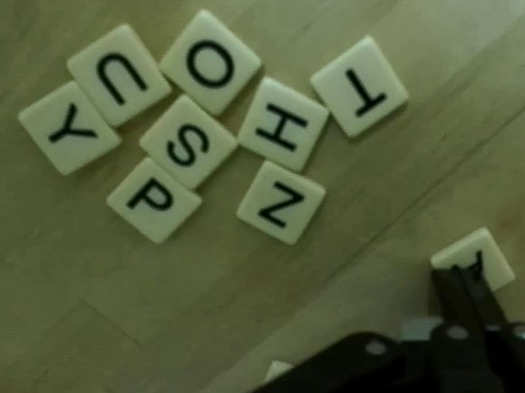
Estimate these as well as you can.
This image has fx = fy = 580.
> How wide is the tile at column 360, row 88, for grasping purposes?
About 1.8 centimetres.
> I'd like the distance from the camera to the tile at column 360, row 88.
14.6 centimetres or so.
